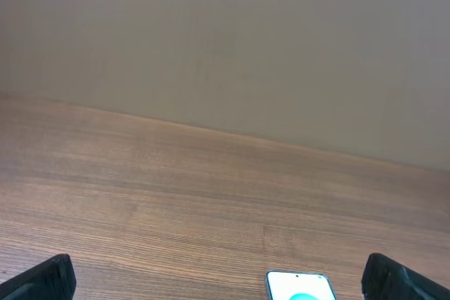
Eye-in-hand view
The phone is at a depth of 30.0 centimeters.
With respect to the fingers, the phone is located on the right.
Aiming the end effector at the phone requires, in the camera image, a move down.
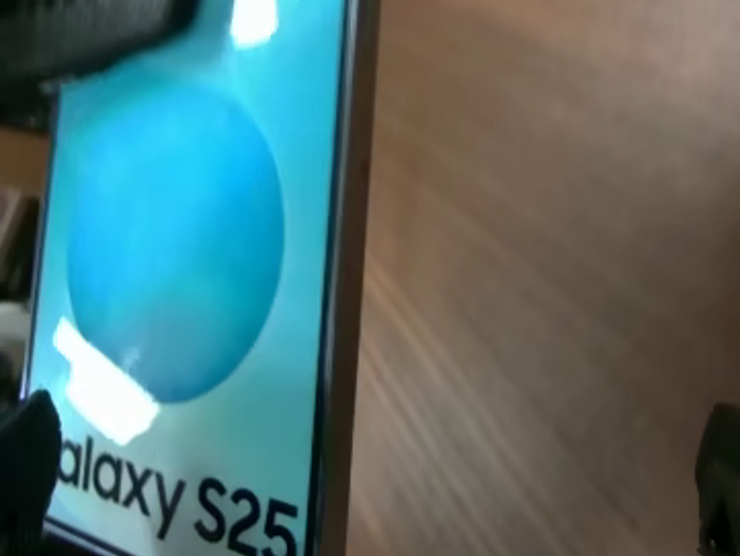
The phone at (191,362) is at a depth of 9.7 centimeters.
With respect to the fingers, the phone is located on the left.
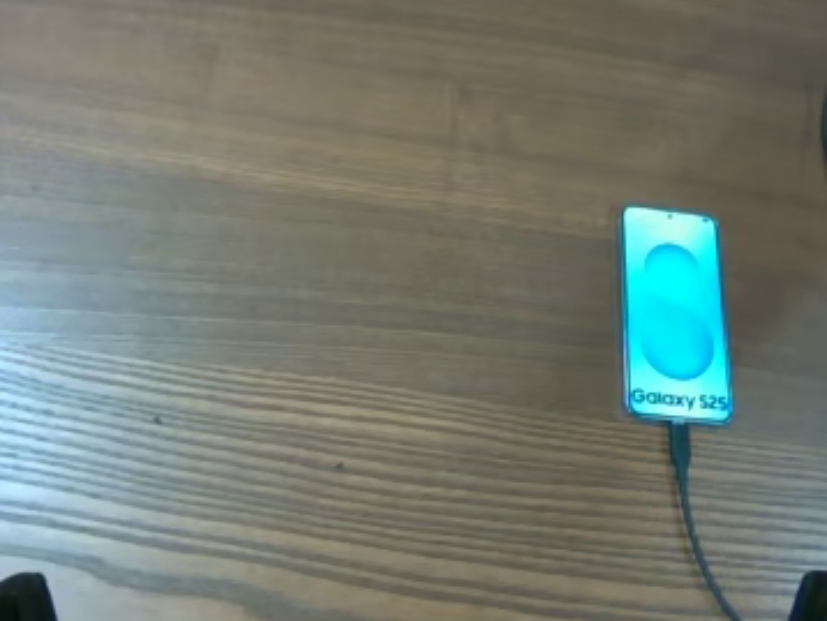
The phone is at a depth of 47.7 centimeters.
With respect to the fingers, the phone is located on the right.
